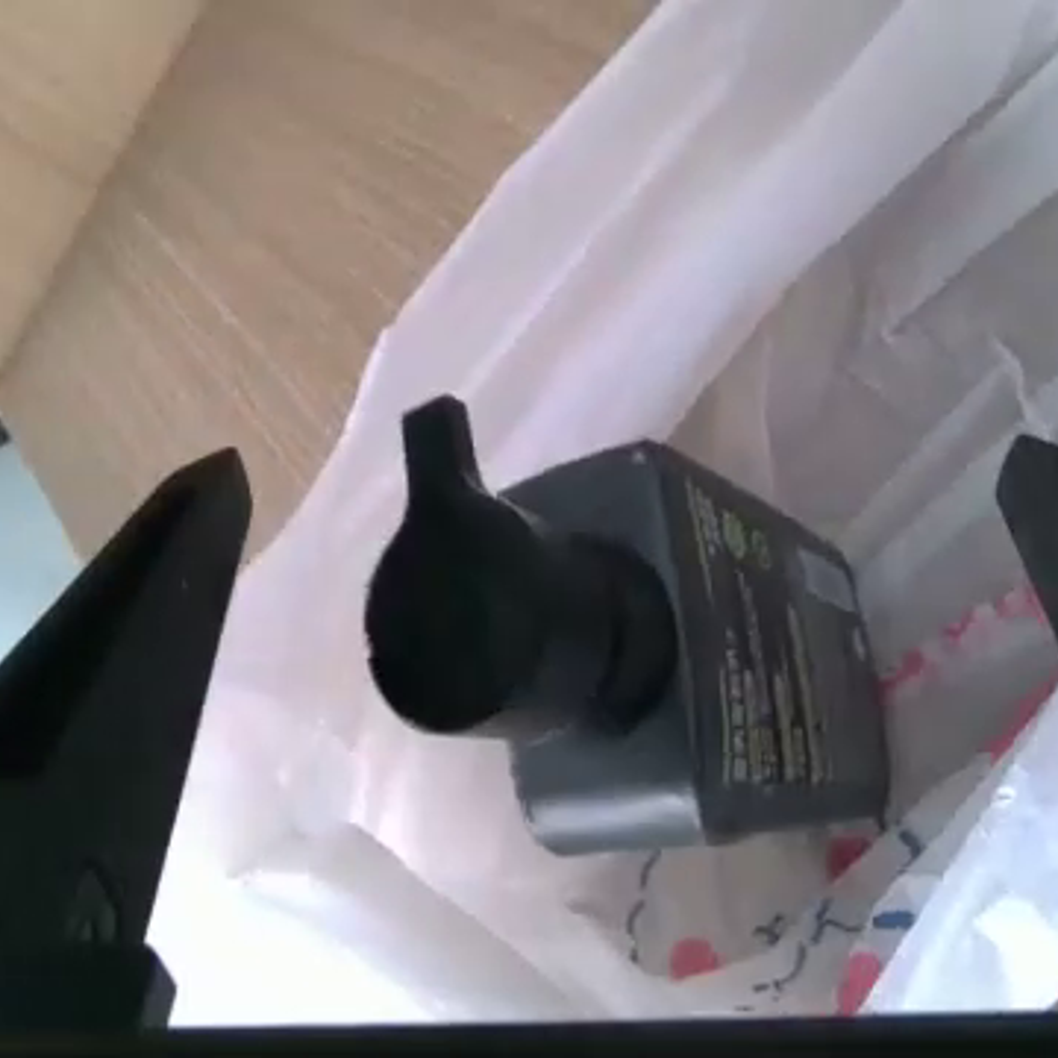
Can you estimate how wide the bottle at pixel x=618, y=627 actually is in cm?
6.3
Identify whichever of the package at pixel x=891, y=233 and the bottle at pixel x=618, y=627 lies farther from the camera.
package
